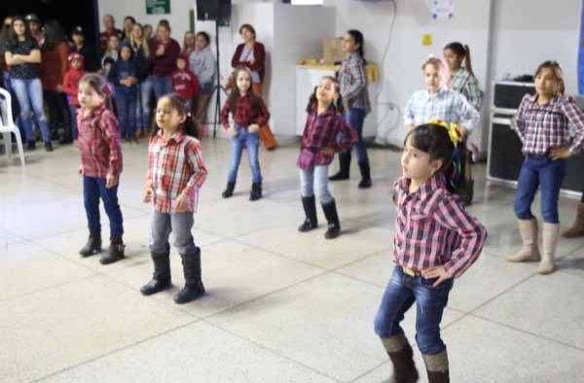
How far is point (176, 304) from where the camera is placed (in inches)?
167

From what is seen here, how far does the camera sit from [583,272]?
4.82 meters

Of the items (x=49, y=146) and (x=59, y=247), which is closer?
(x=59, y=247)

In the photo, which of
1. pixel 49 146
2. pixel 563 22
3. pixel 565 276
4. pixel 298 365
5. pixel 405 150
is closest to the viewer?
pixel 405 150

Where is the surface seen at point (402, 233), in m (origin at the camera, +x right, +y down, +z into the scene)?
(0.45, 0.17, 2.83)

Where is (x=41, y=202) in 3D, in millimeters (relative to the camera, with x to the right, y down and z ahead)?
(-2438, 109, 6816)

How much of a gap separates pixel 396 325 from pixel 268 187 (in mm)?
4630

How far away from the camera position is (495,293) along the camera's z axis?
14.5ft

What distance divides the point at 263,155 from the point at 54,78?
3339 mm

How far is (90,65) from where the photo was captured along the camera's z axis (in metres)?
10.8

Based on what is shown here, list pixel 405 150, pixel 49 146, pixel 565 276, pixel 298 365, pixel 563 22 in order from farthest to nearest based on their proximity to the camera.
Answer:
pixel 49 146, pixel 563 22, pixel 565 276, pixel 298 365, pixel 405 150

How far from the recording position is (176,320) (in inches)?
158

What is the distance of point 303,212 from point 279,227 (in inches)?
22.8

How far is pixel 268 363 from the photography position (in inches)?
138

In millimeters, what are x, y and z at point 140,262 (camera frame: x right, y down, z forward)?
(-1088, 514, 5039)

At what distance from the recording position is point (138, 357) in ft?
11.7

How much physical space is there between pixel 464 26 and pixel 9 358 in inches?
277

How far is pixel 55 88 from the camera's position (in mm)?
10266

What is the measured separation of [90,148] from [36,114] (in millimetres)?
5192

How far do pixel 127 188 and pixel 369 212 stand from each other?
8.77ft

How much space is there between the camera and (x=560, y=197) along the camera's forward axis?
23.1ft

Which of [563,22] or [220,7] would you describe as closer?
[563,22]
